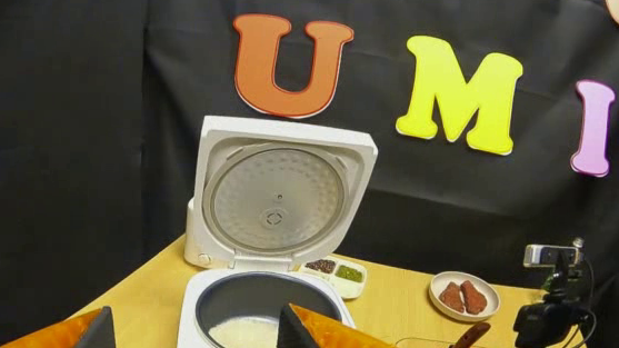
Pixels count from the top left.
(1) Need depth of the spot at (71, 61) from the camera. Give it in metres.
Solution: Approx. 0.619 m.
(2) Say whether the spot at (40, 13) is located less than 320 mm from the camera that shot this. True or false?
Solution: False.
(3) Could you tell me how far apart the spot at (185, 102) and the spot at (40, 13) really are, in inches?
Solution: Approx. 17.8 in.
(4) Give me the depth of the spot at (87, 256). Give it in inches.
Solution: Approx. 30.7 in.
